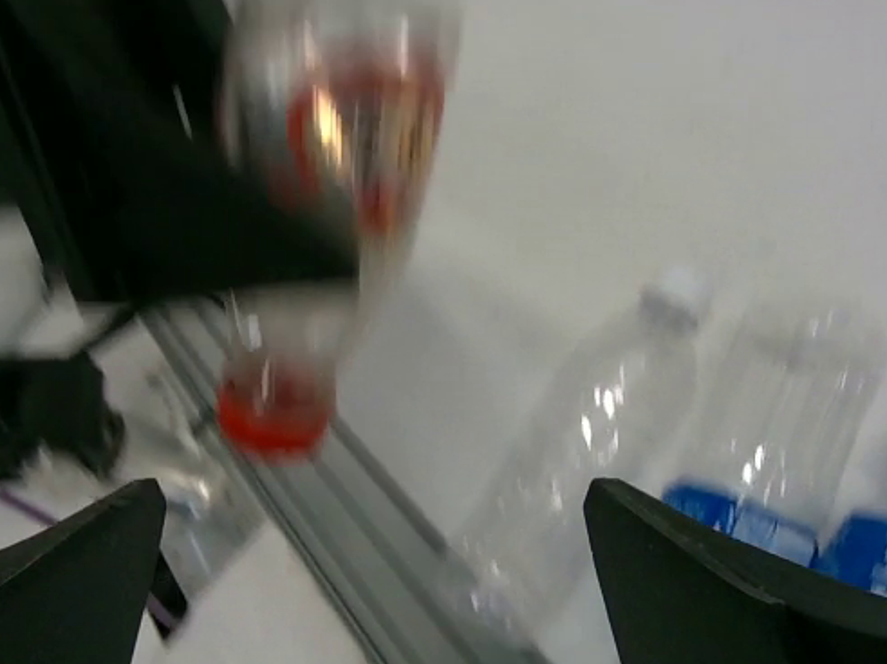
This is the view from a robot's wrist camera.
Is the blue-capped bottle seen at (799, 372) still farther away than 10 inches along the line the tool tip is pointing?
Answer:
no
is the blue label seen at (752, 524) on the gripper's right side
Answer:
yes
Looking at the gripper, is the blue-capped bottle seen at (799, 372) off to its left or its right?
Answer:
right
What distance is the blue label seen at (752, 524) from the camera at?
Answer:
11.4 inches
